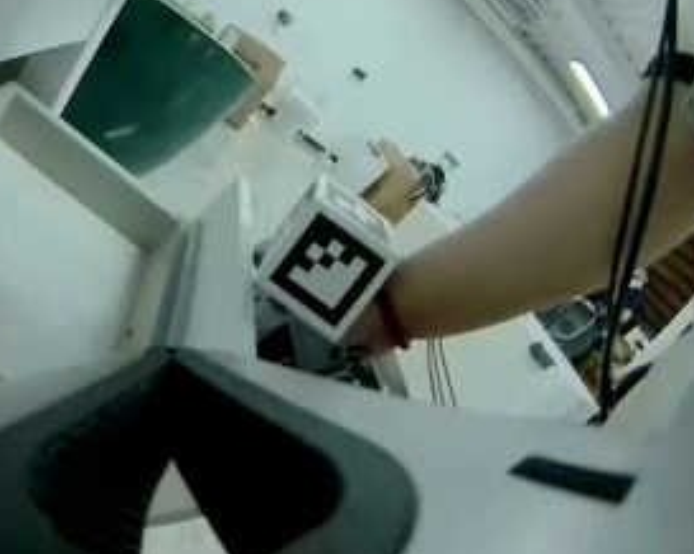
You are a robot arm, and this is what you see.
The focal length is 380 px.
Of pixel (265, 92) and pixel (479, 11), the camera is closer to pixel (265, 92).
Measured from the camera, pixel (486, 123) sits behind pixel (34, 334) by 448 cm.
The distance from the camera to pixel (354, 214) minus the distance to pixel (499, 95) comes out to -426 cm.
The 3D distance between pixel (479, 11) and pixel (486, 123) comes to 138 cm.
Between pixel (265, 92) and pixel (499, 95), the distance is 323 cm.
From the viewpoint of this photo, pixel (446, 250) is 28 cm away.
